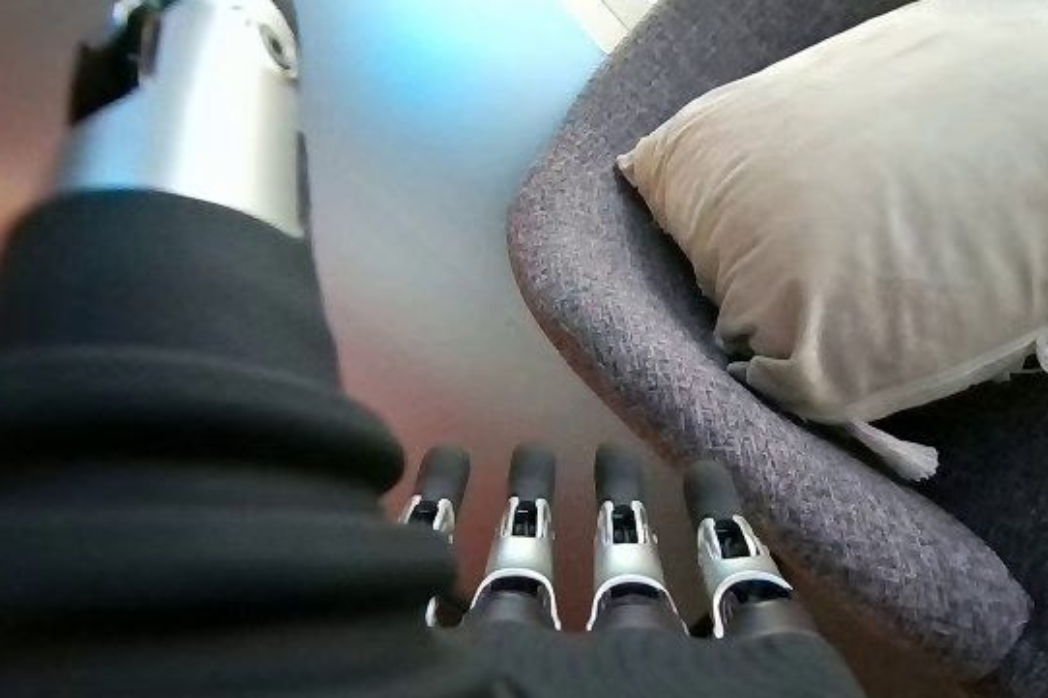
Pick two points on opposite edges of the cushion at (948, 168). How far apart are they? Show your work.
Actual span ~ 29.7 cm
Edges: (878, 18), (1045, 372)
Apparent span = sqrt((1045 - 878)**2 + (372 - 18)**2) = 391 px
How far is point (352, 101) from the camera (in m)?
0.792
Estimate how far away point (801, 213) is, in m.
0.409
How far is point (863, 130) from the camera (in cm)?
41.6
